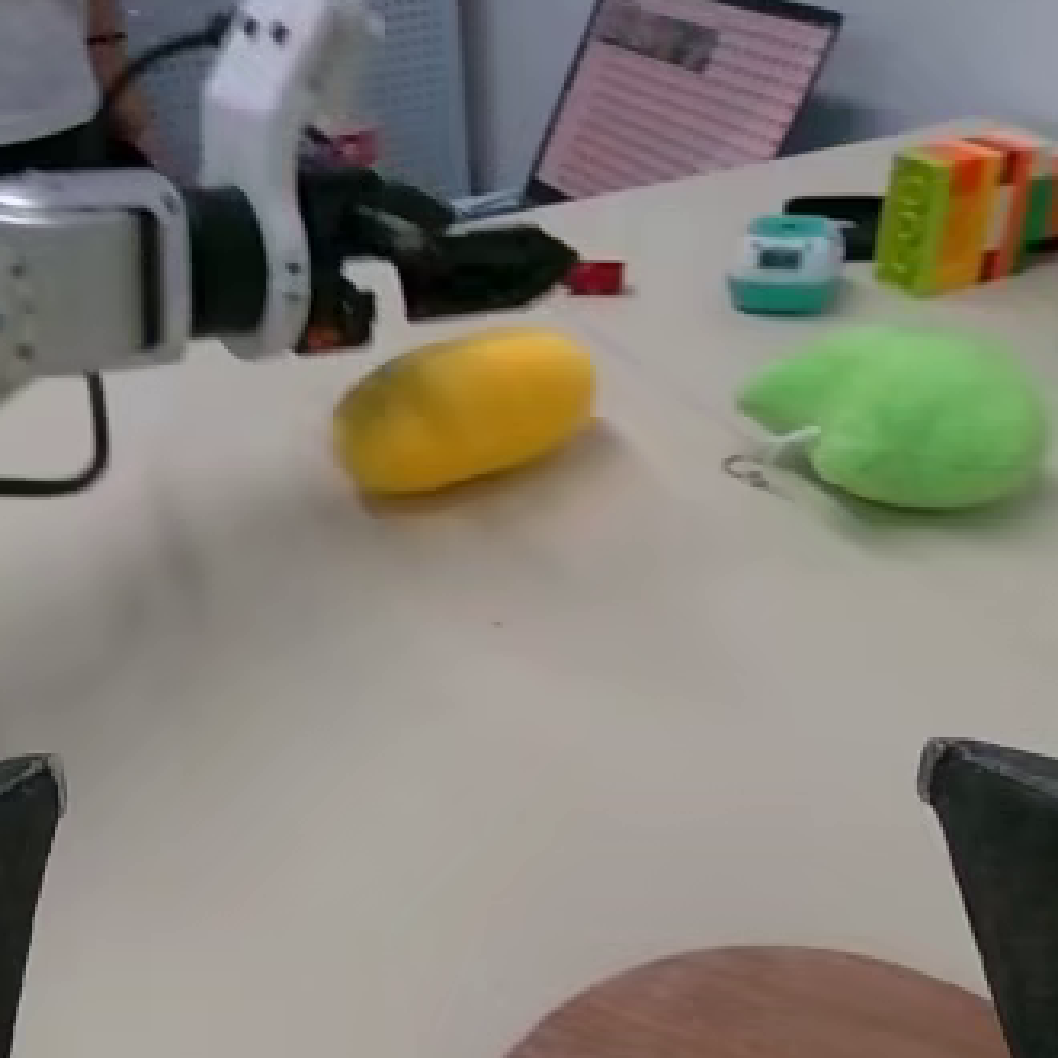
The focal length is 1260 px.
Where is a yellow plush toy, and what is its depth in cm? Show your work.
Location: (466, 408)
Edge pixels: (338, 446), (590, 372)
Size in pixels = sqrt((590 - 338)**2 + (446 - 372)**2) = 263 px
Actual size ~ 10.7 cm
Depth = focal length * actual size / size in pixels = 1260 * 10.7 / 263 = 51.3 cm
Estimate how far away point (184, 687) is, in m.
0.410
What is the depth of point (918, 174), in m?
0.612
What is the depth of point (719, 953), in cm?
28.5
